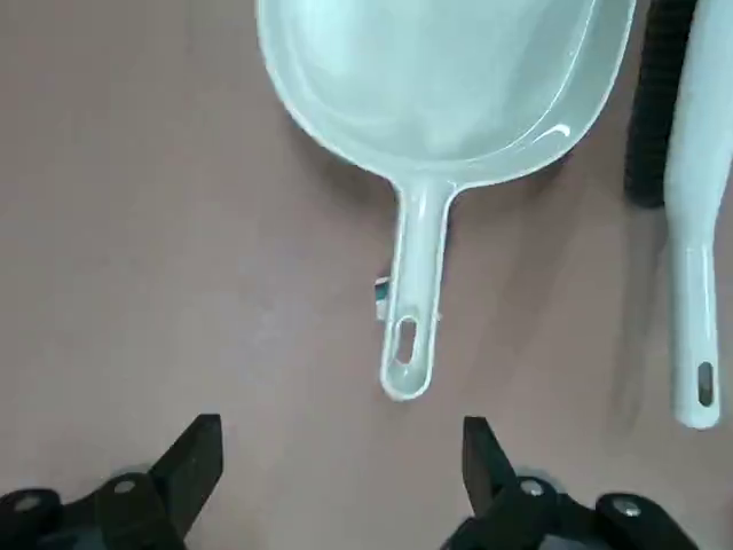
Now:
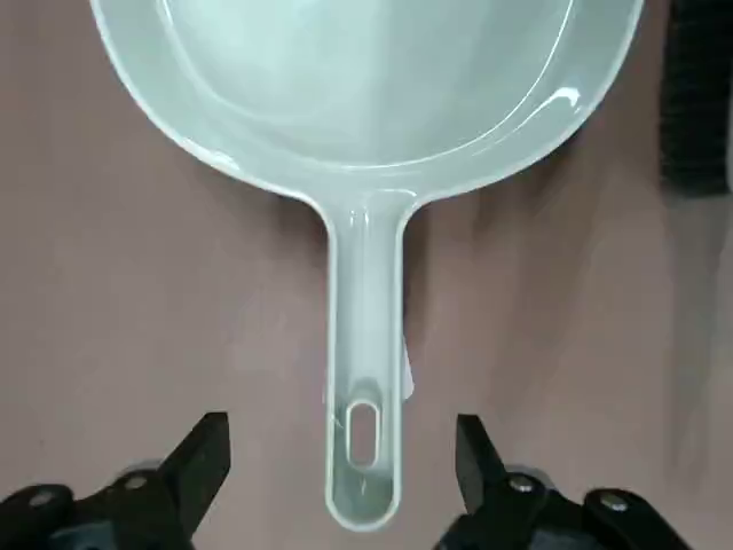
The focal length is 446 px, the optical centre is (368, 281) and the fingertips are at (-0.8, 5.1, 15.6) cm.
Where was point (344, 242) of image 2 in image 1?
[408, 212]
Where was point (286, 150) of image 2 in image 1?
[369, 144]
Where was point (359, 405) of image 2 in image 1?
[407, 319]
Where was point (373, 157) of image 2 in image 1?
[429, 155]
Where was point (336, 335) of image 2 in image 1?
[396, 271]
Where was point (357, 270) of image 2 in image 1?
[415, 233]
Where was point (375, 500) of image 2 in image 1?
[412, 381]
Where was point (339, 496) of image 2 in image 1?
[389, 376]
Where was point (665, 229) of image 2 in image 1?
[624, 231]
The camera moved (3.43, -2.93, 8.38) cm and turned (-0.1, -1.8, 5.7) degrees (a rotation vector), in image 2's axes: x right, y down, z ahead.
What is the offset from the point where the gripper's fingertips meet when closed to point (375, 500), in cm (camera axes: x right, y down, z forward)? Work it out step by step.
In image 1: (412, 381)
Lens distortion: small
Without the rotation = (412, 381) rotated by (0.1, 1.8, -5.7) degrees = (436, 375)
Parallax in y = 375 − 500 = -125 px
Pixels from centre = 375 − 281 = 94 px
Depth = (focal length × move down − pixels from centre × move ahead) / parallax = (446 × (-2.93) − 94 × 8.38) / (-125) = (-1306.78 − 787.72) / (-125) = -2094.5 / (-125) = 16.8 cm
Right of the camera = (x − centre x) × depth / focal length = (375 − 368) × 16.8 / 446 = 0.3 cm
Down from the camera = (y − centre y) × depth / focal length = (500 − 281) × 16.8 / 446 = 8.2 cm
Offset = (right, down, depth) − fingertips = (0.3, 8.2, 16.8) − (-0.8, 5.1, 15.6) = (1.1, 3.1, 1.2) cm
Between the fingers? no
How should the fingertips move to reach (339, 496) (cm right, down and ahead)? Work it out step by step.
In image 1: (389, 376)
Lens distortion: small
Without the rotation = (389, 376) rotated by (0.1, 1.8, -5.7) degrees = (412, 372)
Parallax in y = 372 − 496 = -124 px
Pixels from centre = 372 − 281 = 91 px
Depth = (focal length × move down − pixels from centre × move ahead) / parallax = (446 × (-2.93) − 91 × 8.38) / (-124) = (-1306.78 − 762.58) / (-124) = -2069.36 / (-124) = 16.7 cm
Right of the camera = (x − centre x) × depth / focal length = (339 − 368) × 16.7 / 446 = -1.1 cm
Down from the camera = (y − centre y) × depth / focal length = (496 − 281) × 16.7 / 446 = 8.1 cm
Offset = (right, down, depth) − fingertips = (-1.1, 8.1, 16.7) − (-0.8, 5.1, 15.6) = (-0.3, 3.0, 1.1) cm
Between the fingers? no
